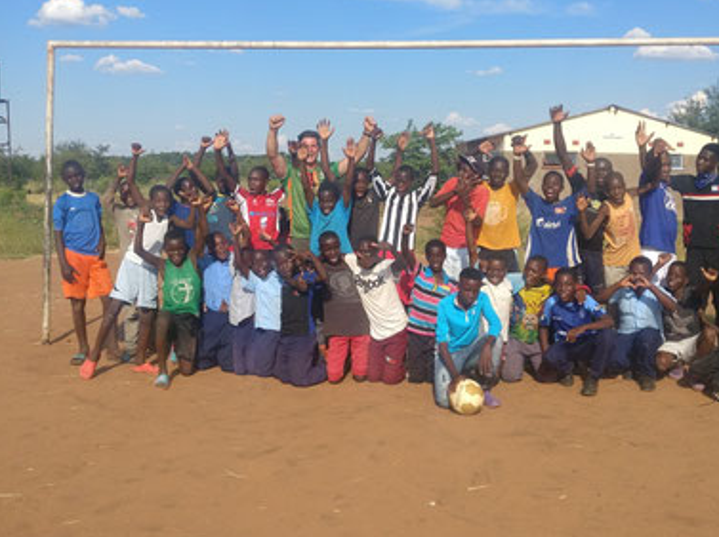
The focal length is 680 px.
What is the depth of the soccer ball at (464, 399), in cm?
493.8
